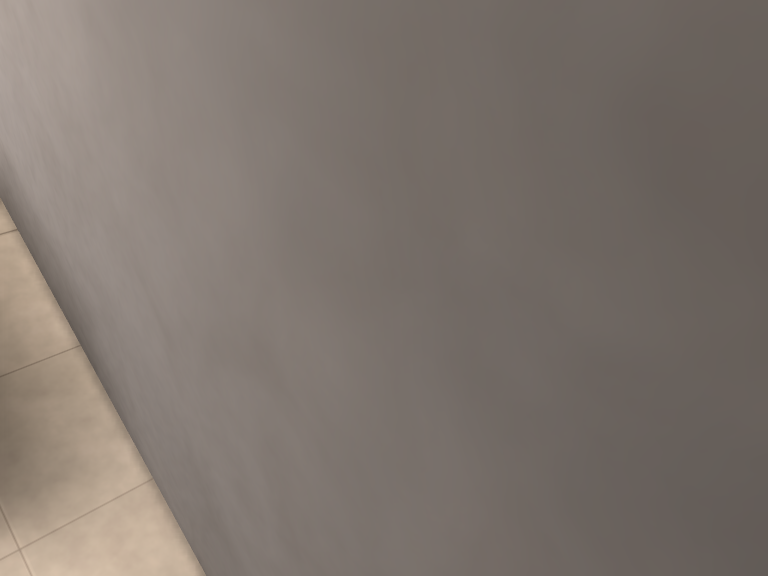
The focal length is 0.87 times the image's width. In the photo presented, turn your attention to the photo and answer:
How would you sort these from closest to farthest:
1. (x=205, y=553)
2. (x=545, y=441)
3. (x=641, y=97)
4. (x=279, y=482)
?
1. (x=641, y=97)
2. (x=545, y=441)
3. (x=279, y=482)
4. (x=205, y=553)

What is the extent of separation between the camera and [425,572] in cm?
100.7

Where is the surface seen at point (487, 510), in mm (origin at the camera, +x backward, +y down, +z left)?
(-821, 273, -127)

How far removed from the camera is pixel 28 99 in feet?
6.065

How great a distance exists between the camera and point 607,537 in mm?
672

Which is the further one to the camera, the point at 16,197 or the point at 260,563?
the point at 16,197

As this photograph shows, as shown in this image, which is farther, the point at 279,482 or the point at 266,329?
the point at 279,482

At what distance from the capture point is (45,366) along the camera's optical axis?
97.50 inches

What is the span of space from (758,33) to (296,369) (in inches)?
33.25

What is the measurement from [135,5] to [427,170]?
69.5cm

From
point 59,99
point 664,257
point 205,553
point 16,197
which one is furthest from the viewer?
point 16,197

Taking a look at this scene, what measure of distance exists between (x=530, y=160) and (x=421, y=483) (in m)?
0.518

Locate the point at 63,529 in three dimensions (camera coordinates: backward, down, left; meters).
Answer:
(-2.207, 0.798, 1.058)

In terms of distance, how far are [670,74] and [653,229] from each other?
0.377 ft

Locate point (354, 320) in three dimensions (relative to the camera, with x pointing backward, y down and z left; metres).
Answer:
(-0.906, 0.044, 0.040)

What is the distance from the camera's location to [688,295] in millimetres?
508

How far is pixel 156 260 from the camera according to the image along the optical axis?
1.478 meters

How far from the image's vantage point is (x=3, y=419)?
2.331 meters

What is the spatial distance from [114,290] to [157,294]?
372 mm

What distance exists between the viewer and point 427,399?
0.836 metres

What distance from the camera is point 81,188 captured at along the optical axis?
5.740 ft

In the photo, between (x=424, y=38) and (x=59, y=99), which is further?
(x=59, y=99)

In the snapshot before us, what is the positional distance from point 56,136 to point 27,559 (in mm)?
1345
